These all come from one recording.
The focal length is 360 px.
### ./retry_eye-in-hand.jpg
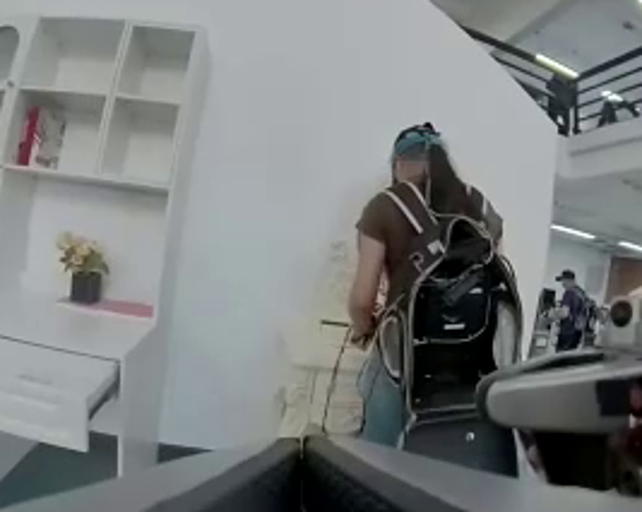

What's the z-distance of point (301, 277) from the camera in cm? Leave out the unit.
161

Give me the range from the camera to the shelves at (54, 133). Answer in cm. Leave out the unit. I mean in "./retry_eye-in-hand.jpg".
128

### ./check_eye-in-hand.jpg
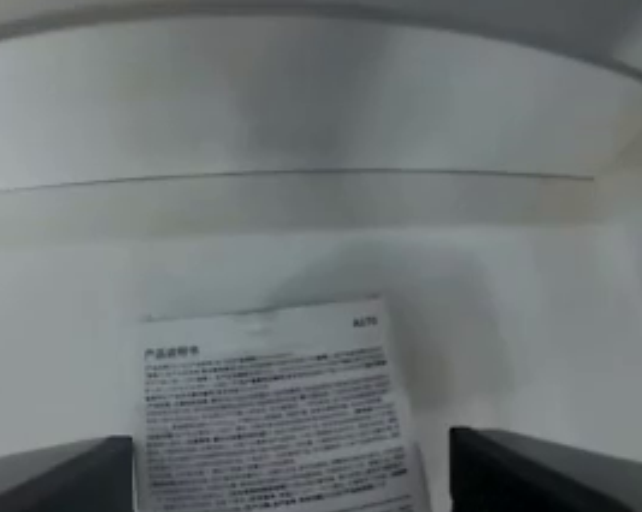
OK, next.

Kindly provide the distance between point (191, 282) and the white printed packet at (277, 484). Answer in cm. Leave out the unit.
8

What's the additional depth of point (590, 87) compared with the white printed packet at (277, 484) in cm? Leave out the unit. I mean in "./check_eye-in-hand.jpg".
4

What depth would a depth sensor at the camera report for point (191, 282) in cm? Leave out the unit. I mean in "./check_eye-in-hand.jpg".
13

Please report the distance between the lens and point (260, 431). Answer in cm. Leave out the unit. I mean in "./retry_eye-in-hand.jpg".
159

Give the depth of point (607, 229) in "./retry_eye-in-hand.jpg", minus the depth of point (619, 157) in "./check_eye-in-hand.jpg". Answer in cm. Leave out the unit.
507

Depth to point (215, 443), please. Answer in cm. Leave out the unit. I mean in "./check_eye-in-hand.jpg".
10

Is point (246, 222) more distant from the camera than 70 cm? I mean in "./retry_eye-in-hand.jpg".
yes

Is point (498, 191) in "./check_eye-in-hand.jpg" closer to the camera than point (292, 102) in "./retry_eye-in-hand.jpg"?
yes

